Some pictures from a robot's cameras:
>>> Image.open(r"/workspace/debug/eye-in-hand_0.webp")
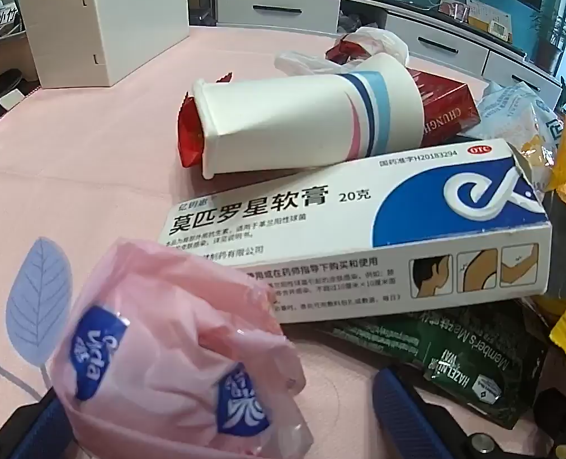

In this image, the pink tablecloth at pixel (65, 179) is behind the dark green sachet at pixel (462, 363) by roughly 6.8 cm.
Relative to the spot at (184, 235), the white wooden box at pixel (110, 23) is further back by 11.4 cm.
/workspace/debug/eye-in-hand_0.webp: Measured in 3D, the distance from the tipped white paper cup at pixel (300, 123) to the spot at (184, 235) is 5.6 cm.
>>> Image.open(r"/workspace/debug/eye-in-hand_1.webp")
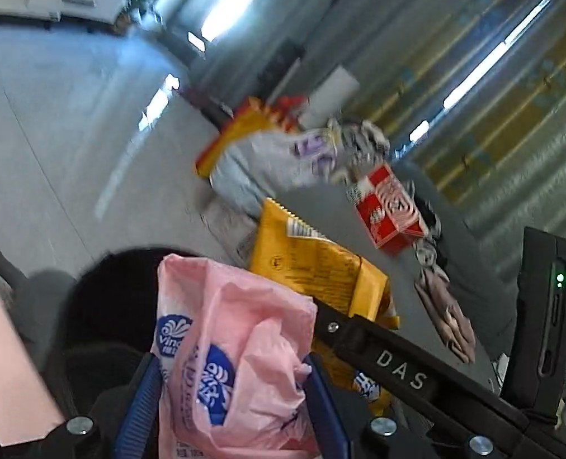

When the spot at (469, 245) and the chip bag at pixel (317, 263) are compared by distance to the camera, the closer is the chip bag at pixel (317, 263).
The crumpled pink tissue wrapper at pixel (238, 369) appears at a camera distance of 8.0 cm.
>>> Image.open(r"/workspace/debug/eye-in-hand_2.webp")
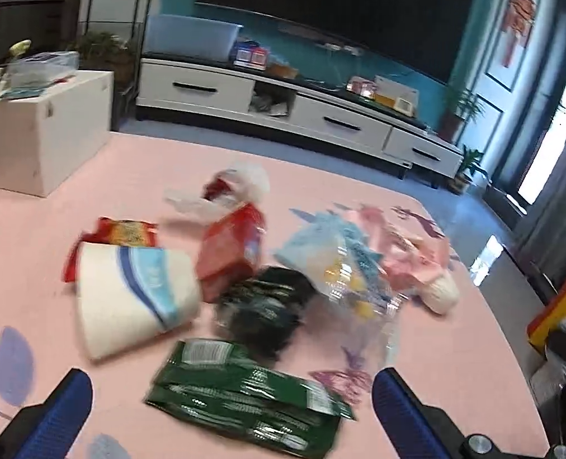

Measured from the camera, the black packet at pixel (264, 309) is 22.9 cm away.
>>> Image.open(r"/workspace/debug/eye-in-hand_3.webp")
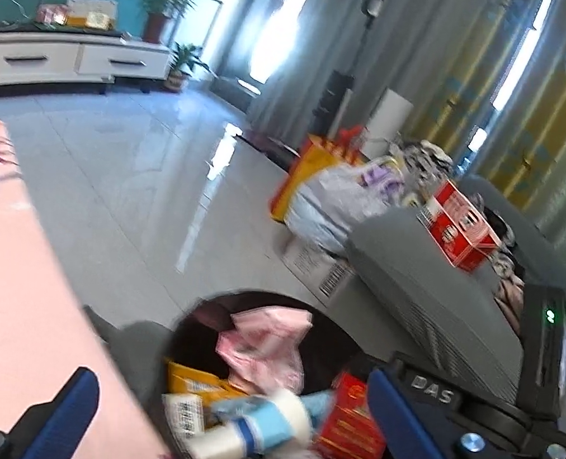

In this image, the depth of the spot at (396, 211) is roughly 87.1 cm.
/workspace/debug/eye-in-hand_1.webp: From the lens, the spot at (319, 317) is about 16.9 cm away.
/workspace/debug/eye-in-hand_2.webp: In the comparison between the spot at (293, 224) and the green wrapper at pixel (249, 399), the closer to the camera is the green wrapper at pixel (249, 399).
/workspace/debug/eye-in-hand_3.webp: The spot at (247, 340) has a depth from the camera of 32.3 cm.
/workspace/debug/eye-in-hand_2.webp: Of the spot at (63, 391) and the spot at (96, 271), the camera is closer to the spot at (63, 391).
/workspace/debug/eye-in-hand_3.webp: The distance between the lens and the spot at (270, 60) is 255.6 cm.
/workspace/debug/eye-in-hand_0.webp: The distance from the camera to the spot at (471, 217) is 8.6 cm.
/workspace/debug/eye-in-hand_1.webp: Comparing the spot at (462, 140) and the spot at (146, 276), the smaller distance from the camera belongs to the spot at (146, 276).
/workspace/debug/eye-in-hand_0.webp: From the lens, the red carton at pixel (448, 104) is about 14.0 cm away.
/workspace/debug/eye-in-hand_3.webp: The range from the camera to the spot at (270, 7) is 240.4 cm.
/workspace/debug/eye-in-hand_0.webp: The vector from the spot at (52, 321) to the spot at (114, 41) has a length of 25.4 cm.
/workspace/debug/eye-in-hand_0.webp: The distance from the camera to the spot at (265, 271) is 9.9 cm.
